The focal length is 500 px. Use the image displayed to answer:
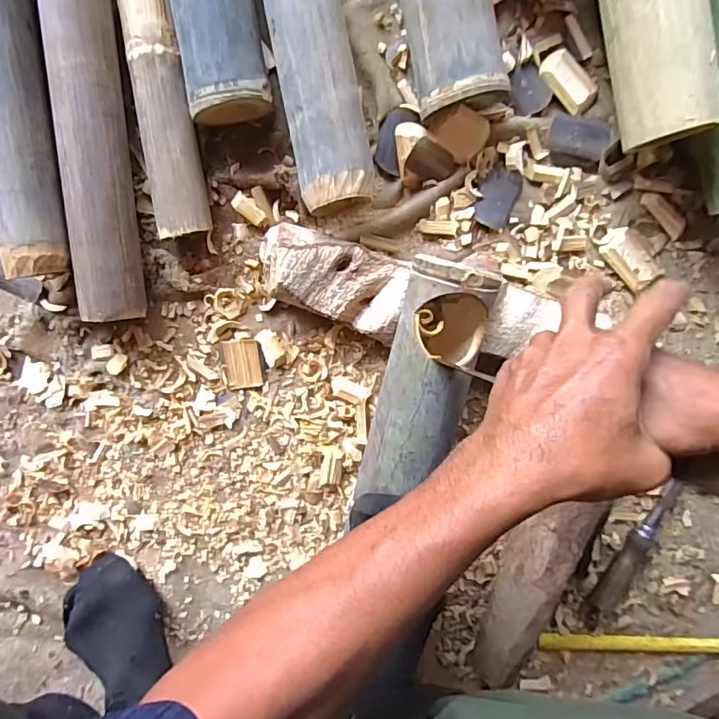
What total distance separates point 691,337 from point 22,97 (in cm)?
70.1

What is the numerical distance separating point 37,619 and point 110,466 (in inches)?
7.73

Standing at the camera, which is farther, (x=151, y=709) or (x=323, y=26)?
(x=323, y=26)

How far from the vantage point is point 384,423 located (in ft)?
1.521

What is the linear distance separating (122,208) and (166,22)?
0.552 feet

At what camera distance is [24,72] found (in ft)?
1.253

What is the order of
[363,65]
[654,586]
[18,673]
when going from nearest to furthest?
[363,65] → [18,673] → [654,586]

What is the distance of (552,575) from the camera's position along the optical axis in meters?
0.544

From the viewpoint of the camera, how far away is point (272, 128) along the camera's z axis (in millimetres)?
474

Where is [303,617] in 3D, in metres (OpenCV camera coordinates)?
(-0.031, 0.133, 0.266)

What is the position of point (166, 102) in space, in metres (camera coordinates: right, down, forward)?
(-0.174, -0.230, 0.415)

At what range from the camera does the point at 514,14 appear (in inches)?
19.47

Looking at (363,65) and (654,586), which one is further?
(654,586)

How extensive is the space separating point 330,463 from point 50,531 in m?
0.309

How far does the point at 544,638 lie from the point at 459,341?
39.0cm

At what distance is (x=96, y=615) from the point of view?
0.501 meters

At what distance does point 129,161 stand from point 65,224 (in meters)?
0.083

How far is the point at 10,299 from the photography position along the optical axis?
45.8 cm

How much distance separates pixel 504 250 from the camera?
0.532m

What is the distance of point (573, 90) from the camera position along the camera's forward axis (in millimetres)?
510

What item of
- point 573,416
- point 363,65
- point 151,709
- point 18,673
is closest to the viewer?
point 151,709

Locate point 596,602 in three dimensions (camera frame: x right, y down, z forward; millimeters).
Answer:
(262, 275, 631)

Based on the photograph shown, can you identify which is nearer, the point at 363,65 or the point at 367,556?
the point at 367,556
